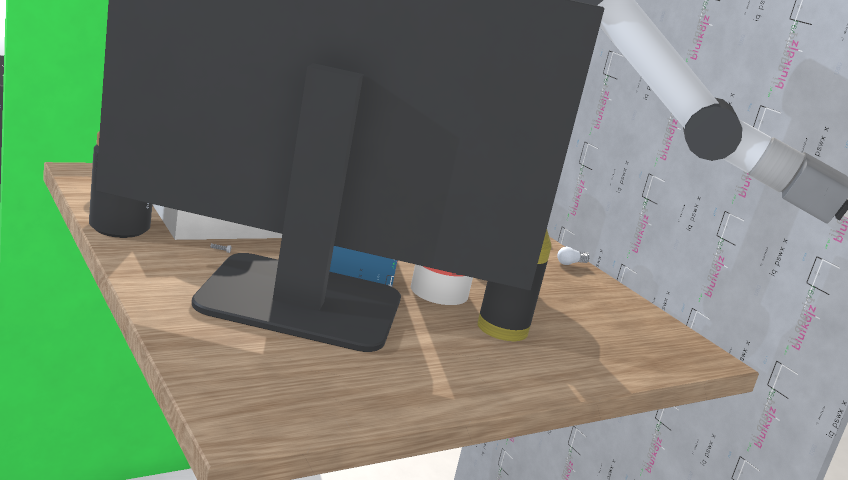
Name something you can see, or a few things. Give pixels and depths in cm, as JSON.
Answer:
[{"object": "bulb", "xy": [572, 256], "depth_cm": 132.0}]

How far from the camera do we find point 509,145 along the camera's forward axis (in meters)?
0.950

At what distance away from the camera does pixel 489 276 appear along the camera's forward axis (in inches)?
39.51

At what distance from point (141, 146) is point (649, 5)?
3.074 feet

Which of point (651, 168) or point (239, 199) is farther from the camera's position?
point (651, 168)

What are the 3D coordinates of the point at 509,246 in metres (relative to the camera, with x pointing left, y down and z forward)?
(-0.095, 0.007, 0.989)

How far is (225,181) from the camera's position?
1.003 metres

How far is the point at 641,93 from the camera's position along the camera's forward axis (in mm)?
1561

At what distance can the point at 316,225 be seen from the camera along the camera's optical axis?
979mm

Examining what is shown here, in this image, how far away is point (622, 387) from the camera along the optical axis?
1007 millimetres

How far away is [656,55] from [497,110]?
0.301 m

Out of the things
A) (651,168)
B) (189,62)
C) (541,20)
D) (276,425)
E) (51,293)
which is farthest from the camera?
(51,293)

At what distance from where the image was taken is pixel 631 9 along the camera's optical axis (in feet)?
3.657

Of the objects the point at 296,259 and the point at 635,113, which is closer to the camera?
the point at 296,259

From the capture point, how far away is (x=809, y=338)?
4.269 feet

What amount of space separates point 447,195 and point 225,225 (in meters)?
0.345

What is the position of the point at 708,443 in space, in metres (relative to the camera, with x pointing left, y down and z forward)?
(-0.466, 0.333, 1.462)

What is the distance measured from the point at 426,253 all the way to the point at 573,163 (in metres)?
0.782
